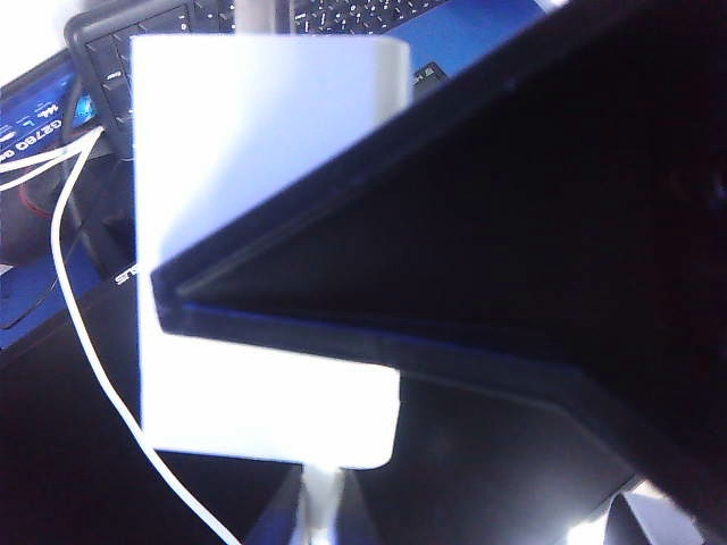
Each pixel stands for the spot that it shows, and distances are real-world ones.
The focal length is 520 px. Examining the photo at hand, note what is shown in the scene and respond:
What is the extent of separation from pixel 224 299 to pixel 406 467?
342mm

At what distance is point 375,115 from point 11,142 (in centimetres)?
42.3

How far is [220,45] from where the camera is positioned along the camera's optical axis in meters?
0.09

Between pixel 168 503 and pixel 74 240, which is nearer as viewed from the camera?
pixel 168 503

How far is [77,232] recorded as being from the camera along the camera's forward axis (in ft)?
1.54

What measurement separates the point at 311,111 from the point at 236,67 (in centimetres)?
1.4

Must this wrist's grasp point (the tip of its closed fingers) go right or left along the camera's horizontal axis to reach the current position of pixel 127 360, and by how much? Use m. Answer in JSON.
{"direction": "left", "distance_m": 0.182}

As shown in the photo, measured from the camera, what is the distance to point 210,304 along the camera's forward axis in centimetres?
7.0

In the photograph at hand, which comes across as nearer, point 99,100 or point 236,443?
point 236,443

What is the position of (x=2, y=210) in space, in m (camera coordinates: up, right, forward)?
(0.051, -0.313, 0.442)

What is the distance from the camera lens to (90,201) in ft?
1.57

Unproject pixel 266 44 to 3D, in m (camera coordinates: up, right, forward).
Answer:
(0.036, -0.017, 0.084)

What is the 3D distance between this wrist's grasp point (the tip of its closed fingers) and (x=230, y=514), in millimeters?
325

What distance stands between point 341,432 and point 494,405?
1.061 ft

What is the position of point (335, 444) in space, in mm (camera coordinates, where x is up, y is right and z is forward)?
(-31, -6, 92)

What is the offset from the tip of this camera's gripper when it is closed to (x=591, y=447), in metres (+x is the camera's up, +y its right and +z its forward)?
(-0.093, 0.172, 0.287)

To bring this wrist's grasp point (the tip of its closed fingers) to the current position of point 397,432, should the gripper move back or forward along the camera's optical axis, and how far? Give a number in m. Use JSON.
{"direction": "forward", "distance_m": 0.289}

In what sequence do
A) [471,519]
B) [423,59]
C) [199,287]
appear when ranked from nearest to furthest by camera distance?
1. [199,287]
2. [471,519]
3. [423,59]

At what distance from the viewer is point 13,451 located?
393mm

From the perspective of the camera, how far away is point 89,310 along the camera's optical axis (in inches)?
16.79

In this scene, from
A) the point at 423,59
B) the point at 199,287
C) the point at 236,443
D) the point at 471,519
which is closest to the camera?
the point at 199,287

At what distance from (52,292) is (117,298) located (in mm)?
180

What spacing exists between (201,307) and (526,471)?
36.6cm

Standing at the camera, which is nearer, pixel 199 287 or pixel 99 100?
pixel 199 287

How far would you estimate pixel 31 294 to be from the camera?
1.814 feet

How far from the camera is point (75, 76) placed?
1.244 ft

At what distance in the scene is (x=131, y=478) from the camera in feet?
1.26
